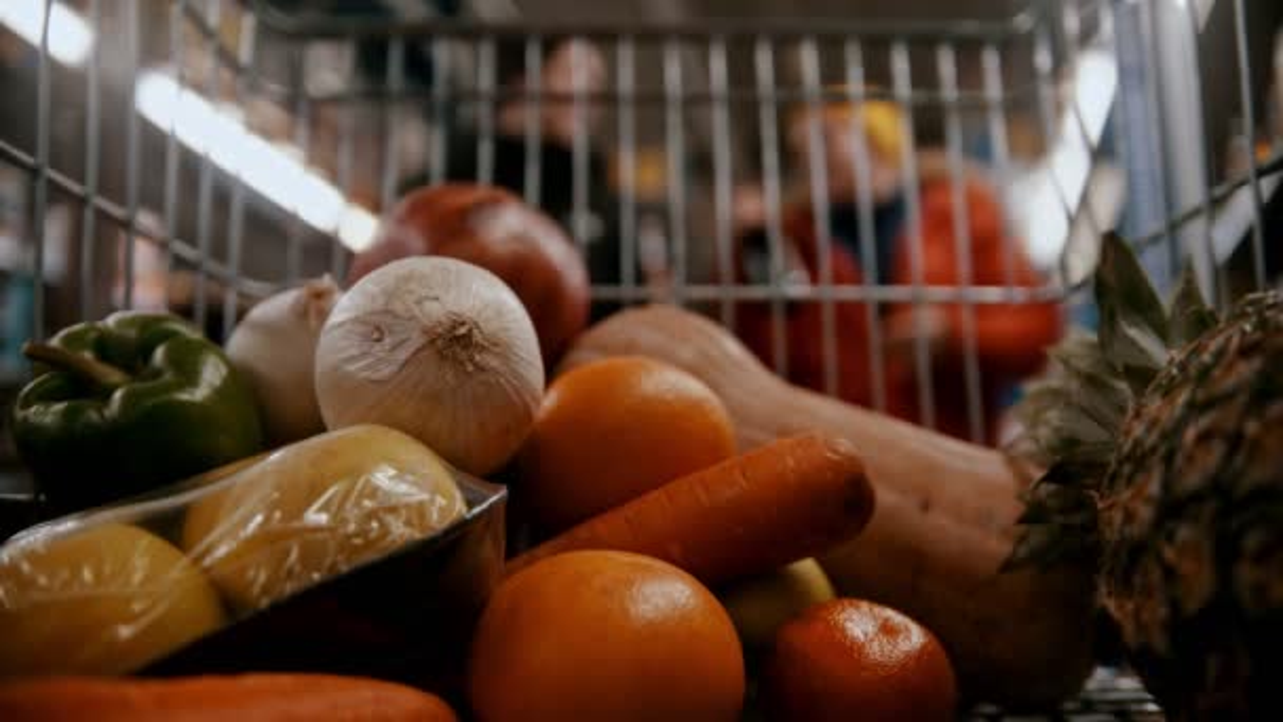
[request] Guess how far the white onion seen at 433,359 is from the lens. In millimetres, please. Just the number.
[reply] 466
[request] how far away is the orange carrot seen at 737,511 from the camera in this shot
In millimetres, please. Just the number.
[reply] 487
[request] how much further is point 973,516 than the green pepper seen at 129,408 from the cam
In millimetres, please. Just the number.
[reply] 87
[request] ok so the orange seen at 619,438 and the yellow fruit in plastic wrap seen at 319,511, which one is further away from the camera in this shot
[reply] orange
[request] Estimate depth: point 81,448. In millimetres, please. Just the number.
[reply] 476
